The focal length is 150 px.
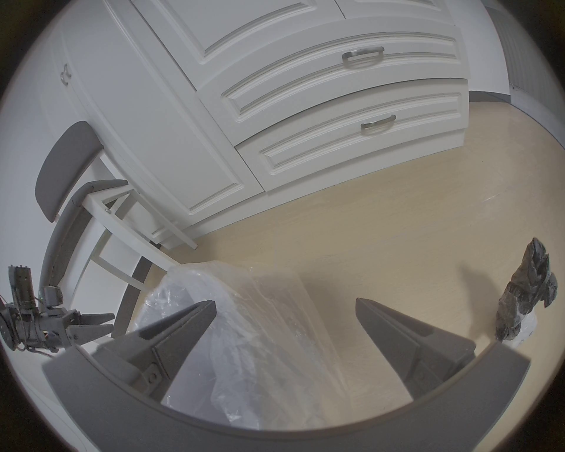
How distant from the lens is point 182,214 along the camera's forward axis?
1.941 ft

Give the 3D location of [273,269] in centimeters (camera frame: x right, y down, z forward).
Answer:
(-2.3, 11.5, 40.4)

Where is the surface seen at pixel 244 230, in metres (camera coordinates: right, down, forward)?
(-0.146, 0.017, 0.581)

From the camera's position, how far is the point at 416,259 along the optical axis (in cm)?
24.6

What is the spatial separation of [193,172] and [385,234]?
59.2cm

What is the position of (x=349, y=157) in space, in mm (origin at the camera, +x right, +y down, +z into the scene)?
(200, -205, 413)

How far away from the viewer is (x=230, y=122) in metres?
0.338

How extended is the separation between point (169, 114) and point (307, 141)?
1.316 ft

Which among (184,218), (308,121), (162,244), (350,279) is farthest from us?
(162,244)

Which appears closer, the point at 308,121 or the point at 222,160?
the point at 308,121

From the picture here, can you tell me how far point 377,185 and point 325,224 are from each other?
0.672 feet

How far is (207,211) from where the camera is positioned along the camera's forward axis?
0.583 meters

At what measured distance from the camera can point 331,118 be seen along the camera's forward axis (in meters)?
0.335

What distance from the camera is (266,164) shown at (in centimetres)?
44.1

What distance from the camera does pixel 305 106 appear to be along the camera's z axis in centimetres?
30.9

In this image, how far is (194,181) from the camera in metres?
0.480

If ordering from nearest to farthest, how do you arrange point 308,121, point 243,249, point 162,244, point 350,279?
point 350,279 → point 308,121 → point 243,249 → point 162,244

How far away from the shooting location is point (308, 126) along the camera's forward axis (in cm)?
35.5

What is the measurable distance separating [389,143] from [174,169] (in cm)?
69.4

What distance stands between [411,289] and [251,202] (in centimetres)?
53.8

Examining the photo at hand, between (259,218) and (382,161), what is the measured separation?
480 mm

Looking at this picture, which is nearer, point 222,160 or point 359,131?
point 359,131
